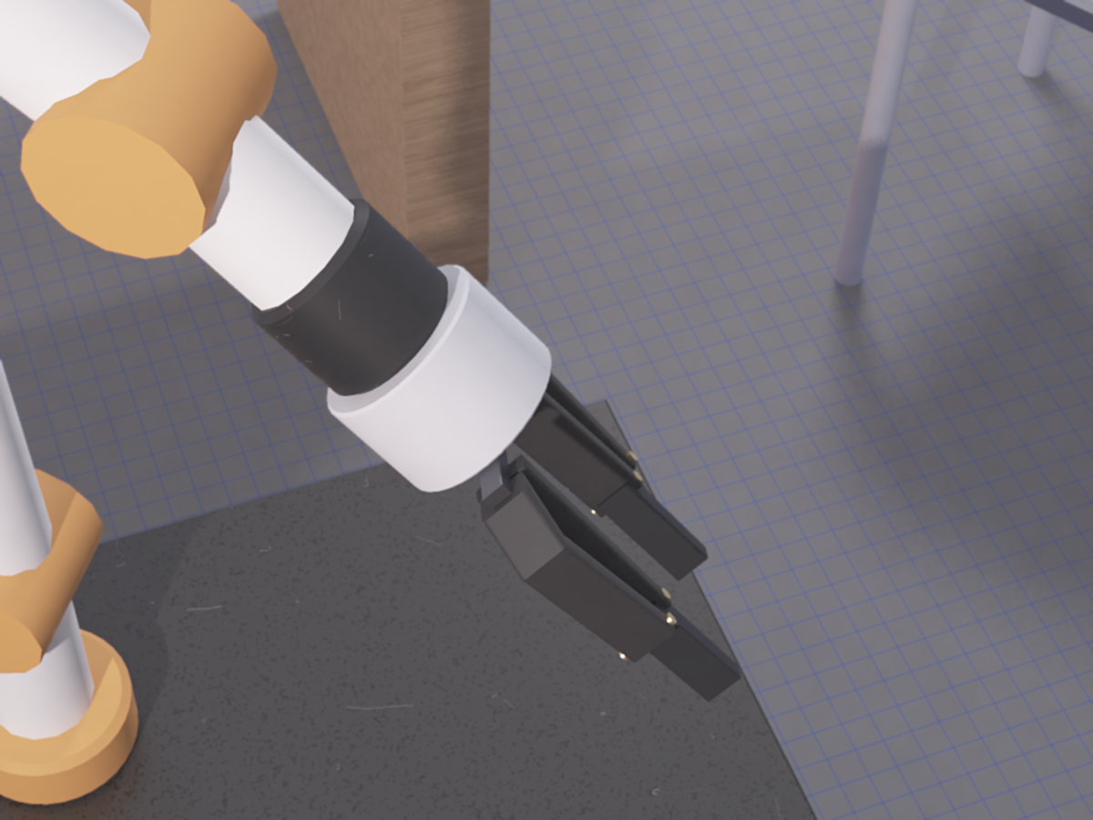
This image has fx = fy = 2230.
Input: Can you tell how far the surface at (788, 818) is from the camera in cm? Roughly is fine.
Output: 106 cm.
Input: the surface at (202, 638) further than 80 cm from cam
Output: Yep.
Input: Can you tell how far the surface at (39, 587) is from the camera in cm? Roughly is fine.
Output: 94 cm.
